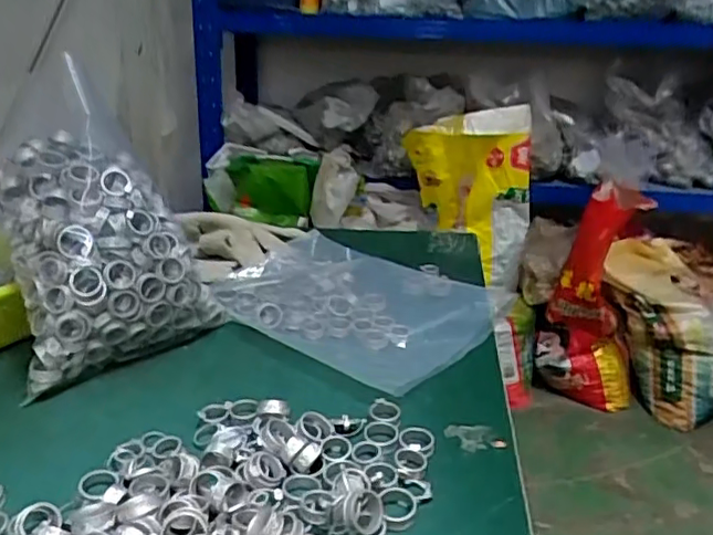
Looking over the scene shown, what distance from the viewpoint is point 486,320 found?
63.8 cm

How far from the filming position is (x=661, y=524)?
56.59 inches

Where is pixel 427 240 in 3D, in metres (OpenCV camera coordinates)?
(0.100, -0.038, 0.897)

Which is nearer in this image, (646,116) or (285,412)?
(285,412)

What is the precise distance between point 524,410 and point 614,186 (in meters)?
0.672

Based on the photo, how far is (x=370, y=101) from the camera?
2.265 m

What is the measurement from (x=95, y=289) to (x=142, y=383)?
0.093 meters

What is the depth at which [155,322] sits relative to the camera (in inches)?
23.32

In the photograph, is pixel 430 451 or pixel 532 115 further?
pixel 532 115

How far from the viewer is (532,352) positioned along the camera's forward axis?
185.4cm

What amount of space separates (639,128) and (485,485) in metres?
1.632

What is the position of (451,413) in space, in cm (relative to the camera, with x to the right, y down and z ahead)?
(7.7, 11.9, 51.6)

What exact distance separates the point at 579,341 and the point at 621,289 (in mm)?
191

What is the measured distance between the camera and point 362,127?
2241 mm

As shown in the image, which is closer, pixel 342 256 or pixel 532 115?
pixel 342 256

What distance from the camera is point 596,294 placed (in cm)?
167.2

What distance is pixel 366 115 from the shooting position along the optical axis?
2250 mm

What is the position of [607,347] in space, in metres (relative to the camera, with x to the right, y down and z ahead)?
(0.728, 0.233, 1.854)

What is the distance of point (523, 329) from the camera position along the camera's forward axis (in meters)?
1.844

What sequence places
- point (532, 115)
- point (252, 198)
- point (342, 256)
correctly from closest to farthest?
point (342, 256) < point (532, 115) < point (252, 198)

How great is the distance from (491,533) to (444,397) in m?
0.144

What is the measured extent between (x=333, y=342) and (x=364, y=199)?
1357 millimetres

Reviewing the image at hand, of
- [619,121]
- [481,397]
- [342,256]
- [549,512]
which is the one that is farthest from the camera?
[619,121]
